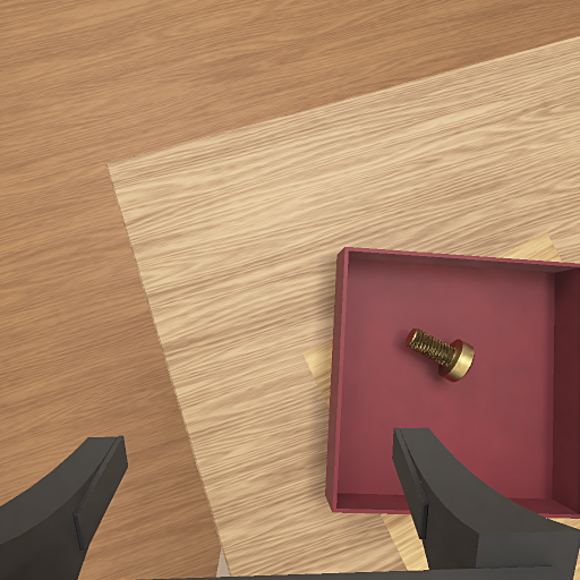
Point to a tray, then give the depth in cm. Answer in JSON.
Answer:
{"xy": [474, 416], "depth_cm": 44.2}

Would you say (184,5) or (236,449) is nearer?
(236,449)

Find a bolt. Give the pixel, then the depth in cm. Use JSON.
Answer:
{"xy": [445, 355], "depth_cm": 41.7}

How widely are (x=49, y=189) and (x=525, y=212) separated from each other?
47.59 inches

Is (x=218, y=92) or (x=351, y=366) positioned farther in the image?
(x=218, y=92)

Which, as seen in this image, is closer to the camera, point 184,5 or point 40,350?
point 40,350

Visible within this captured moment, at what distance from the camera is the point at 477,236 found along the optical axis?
46.2 centimetres

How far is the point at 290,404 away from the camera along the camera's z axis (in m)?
0.43

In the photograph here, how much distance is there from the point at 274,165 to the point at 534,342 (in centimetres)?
30.4

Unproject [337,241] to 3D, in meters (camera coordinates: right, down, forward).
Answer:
(0.045, -0.046, 0.452)

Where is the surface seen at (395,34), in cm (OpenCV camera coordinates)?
(31.1, -74.8, 138.5)

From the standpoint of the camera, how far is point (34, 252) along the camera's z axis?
1.26 metres

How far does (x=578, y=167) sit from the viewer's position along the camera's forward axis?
0.48m

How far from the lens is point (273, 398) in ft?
1.43

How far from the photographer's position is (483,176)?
0.47m

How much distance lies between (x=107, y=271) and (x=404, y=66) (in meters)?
1.03

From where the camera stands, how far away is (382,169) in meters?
0.46

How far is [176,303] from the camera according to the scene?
0.44m

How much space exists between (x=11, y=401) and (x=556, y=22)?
1891 millimetres
